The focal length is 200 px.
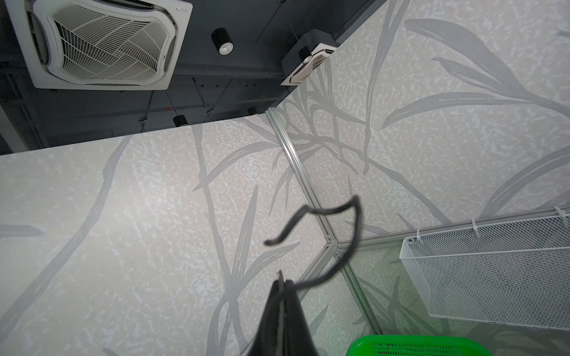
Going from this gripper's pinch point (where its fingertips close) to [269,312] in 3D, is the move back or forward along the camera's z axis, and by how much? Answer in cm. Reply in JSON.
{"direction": "back", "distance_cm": 2.1}

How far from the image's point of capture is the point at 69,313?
32.7cm

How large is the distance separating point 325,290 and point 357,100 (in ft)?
1.990

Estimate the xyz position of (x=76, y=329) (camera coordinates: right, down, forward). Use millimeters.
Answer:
(-340, 234, 327)

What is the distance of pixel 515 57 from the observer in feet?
1.303

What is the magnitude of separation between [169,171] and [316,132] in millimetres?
475

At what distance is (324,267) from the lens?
2.460 ft

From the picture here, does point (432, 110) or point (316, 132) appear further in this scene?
point (316, 132)

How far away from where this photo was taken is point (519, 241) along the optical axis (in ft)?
1.480

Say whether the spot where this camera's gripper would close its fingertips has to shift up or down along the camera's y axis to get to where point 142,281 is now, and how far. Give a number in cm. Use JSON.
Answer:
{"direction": "down", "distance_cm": 14.4}

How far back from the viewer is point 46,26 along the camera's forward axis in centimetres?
115.8

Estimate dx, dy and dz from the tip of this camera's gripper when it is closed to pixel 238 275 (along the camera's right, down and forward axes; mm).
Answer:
(-120, 193, 435)

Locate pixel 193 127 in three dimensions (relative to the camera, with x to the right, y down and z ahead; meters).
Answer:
(-0.256, -0.130, 0.562)

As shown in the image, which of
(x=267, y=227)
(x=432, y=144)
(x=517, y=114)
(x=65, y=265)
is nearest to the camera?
(x=65, y=265)

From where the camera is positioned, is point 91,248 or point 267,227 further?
point 267,227

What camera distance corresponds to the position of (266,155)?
72.1 centimetres

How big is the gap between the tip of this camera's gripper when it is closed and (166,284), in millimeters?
443

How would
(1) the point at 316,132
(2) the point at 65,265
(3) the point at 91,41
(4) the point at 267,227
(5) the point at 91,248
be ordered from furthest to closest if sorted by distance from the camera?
(3) the point at 91,41 > (1) the point at 316,132 > (4) the point at 267,227 > (5) the point at 91,248 > (2) the point at 65,265

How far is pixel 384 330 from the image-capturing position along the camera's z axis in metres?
0.787

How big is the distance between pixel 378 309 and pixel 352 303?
102 mm

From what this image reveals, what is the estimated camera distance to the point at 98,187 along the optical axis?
0.394m

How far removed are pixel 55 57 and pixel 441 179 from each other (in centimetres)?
223.4

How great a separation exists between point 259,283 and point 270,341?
1.821 feet

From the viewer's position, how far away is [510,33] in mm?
393

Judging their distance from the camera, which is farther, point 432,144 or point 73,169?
point 432,144

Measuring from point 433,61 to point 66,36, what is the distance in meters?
1.963

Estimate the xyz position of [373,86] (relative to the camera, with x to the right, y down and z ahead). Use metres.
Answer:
(0.253, -0.239, 0.562)
